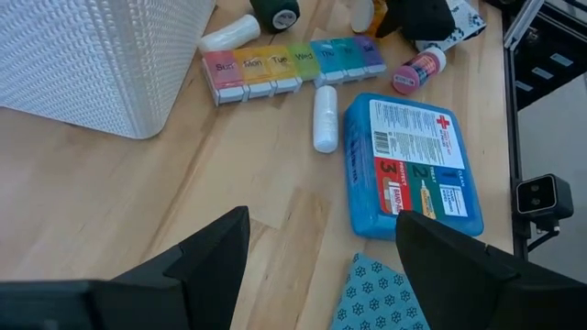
Prompt: If the camera's axes are x right, y down, z forward, what are the coordinates of the white tube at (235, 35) relative to the camera, in centimeters?
Response: [-6.9, -15.2, 33.8]

Prompt: Where in 3D space is the white bottle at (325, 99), relative to the camera? Use the camera axes x right, y down, z forward and give the answer in centimeters.
Response: [3.3, -7.8, 33.6]

